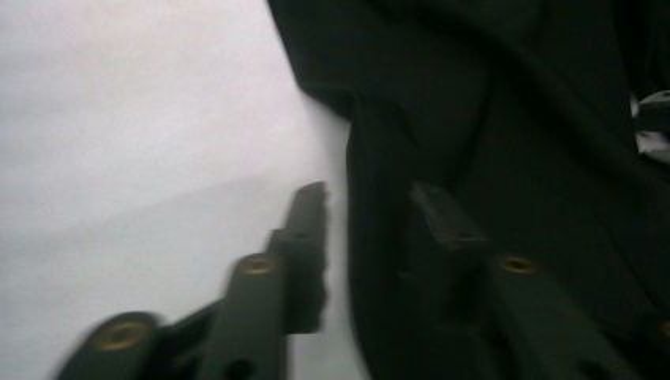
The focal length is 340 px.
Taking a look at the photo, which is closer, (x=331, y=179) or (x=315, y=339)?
(x=315, y=339)

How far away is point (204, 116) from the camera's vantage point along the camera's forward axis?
0.409 ft

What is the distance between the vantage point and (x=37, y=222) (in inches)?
3.97

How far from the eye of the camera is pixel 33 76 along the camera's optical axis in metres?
0.112

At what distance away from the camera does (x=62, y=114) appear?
0.365 feet

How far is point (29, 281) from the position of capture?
0.097 meters

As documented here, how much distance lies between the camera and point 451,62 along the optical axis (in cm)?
14.8

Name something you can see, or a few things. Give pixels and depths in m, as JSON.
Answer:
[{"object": "shorts", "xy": [492, 119], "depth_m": 0.158}]

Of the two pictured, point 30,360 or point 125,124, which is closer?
point 30,360

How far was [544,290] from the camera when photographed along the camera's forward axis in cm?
6.0

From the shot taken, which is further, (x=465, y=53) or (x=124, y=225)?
(x=465, y=53)

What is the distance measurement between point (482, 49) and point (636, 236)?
122 mm

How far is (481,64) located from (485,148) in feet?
0.131

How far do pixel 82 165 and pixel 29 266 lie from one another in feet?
0.107

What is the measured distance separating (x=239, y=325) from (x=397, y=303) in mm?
57

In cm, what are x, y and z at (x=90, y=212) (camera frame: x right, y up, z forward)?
(-7.6, -0.7, 10.6)

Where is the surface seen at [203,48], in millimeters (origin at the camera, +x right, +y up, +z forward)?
(-51, 55, 132)

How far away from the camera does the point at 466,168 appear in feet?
0.456
